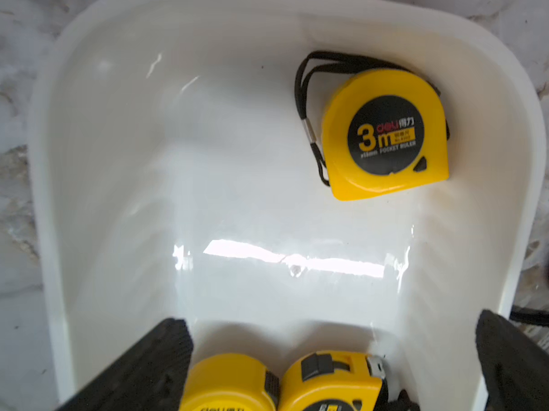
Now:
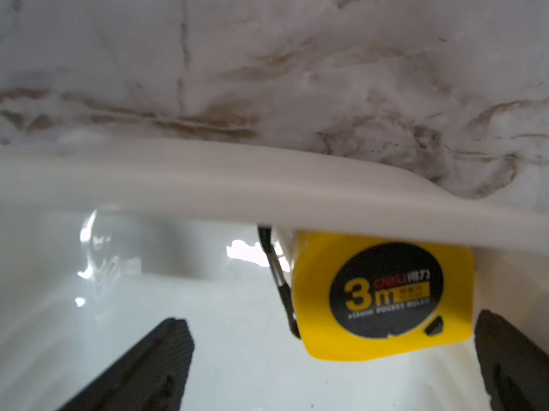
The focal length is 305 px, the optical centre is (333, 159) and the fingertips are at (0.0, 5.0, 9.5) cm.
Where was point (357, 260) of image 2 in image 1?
[364, 109]
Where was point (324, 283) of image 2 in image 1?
[343, 128]
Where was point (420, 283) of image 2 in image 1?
[407, 128]
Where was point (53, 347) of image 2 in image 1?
[155, 205]
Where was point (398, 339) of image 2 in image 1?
[397, 176]
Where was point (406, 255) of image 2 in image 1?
[397, 105]
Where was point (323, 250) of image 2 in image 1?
[341, 104]
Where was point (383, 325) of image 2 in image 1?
[385, 164]
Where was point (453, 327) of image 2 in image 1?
[434, 165]
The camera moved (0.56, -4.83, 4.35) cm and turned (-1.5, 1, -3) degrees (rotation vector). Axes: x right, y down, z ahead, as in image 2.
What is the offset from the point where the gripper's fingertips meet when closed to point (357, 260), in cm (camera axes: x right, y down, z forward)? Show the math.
Same point in image 1: (364, 109)
Lens distortion: small
Corrected for the turn = (364, 109) rotated by (1.5, -1, 3) degrees = (362, 102)
Parallax in y = 102 - 260 = -158 px
Pixels from centre = 102 - 159 = -57 px
Depth = (focal length * move down - pixels from centre * move ahead) / parallax = (305 * (-4.83) - (-57) * 4.35) / (-158) = (-1473.15 - (-247.95)) / (-158) = -1225.2 / (-158) = 7.8 cm
Right of the camera ≈ 0.6 cm
Down from the camera ≈ 2.4 cm
Offset = (right, down, depth) - fingertips = (0.6, 2.4, 7.8) - (0.0, 5.0, 9.5) = (0.6, -2.6, -1.7) cm
Between the fingers? no
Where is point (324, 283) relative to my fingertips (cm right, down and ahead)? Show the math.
Same point in image 1: (343, 128)
Lens distortion: small
Corrected for the turn = (343, 128) rotated by (1.5, -1, 3) degrees = (340, 120)
Parallax in y = 120 - 283 = -163 px
Pixels from centre = 120 - 159 = -39 px
Depth = (focal length * move down - pixels from centre * move ahead) / parallax = (305 * (-4.83) - (-39) * 4.35) / (-163) = (-1473.15 - (-169.65)) / (-163) = -1303.5 / (-163) = 8.0 cm
Right of the camera ≈ -0.2 cm
Down from the camera ≈ 3.0 cm
Offset = (right, down, depth) - fingertips = (-0.2, 3.0, 8.0) - (0.0, 5.0, 9.5) = (-0.2, -2.0, -1.5) cm
Between the fingers? no
